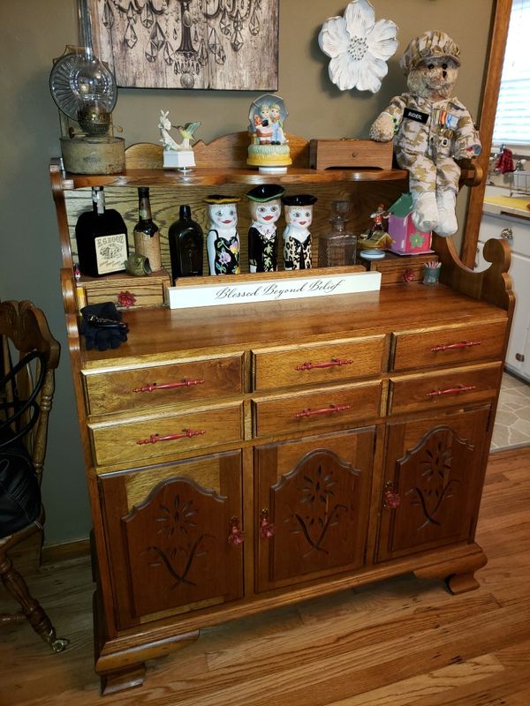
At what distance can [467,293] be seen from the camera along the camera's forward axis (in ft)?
6.00

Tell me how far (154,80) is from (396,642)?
186cm

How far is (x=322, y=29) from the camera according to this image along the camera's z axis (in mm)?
1691

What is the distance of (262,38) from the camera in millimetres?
1660

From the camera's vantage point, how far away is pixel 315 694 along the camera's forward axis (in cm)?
165

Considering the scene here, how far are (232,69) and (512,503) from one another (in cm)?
203

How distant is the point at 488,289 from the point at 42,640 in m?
1.79

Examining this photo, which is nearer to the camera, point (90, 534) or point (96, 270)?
point (96, 270)

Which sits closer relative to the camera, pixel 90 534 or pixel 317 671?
pixel 317 671

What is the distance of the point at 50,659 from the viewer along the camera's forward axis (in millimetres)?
1753

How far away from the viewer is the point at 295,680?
169 cm

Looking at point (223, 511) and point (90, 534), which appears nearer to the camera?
point (223, 511)

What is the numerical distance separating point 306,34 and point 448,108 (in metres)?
0.50

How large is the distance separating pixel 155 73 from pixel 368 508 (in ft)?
4.72

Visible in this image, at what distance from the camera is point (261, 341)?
1453mm

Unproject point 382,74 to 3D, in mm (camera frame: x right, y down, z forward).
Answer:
(372, -878, 1787)

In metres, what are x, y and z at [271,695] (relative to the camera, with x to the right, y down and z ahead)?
(0.02, 1.00, 1.65)

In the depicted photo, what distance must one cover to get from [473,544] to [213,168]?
60.8 inches

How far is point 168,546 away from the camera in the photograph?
158cm

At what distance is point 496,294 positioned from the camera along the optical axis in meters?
1.72

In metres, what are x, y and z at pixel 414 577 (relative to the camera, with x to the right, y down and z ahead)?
(0.54, 0.82, 2.06)
